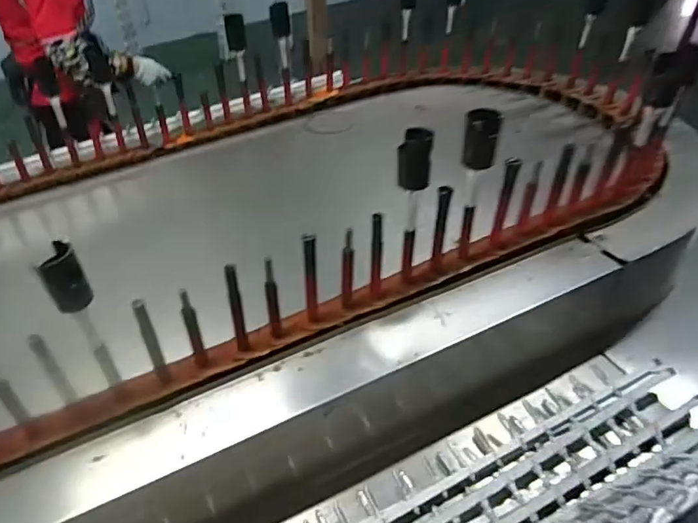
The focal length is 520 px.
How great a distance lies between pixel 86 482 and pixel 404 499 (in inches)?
16.09

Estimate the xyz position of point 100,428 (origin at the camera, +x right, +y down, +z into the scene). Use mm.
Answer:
(-301, 203, 595)

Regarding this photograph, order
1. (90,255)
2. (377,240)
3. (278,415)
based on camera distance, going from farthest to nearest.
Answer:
(90,255)
(377,240)
(278,415)

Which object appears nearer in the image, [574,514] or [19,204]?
[574,514]

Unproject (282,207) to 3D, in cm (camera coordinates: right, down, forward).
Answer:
(-17.8, -14.0, 134.6)

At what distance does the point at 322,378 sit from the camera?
2.193ft

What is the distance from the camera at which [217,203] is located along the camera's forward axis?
50.37 inches

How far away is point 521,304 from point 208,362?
44.9 cm

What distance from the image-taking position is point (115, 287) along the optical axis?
1189mm

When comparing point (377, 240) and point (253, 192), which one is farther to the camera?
point (253, 192)

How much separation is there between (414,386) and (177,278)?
2.306 ft

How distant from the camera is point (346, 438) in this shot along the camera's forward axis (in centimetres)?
80.5

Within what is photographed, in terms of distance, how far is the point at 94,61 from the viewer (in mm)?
1084

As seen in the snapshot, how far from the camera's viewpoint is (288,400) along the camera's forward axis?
64.7cm

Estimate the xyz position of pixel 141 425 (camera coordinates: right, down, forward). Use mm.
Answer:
(-253, 201, 606)

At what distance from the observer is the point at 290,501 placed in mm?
761

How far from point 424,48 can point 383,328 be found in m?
0.907

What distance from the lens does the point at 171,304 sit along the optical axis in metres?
1.288

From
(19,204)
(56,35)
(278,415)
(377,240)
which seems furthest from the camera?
(56,35)

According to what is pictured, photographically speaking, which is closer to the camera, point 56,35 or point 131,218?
point 131,218

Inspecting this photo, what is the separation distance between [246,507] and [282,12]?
3.318 ft

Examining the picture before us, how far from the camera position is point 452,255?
2.662 ft

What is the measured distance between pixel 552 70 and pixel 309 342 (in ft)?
3.285
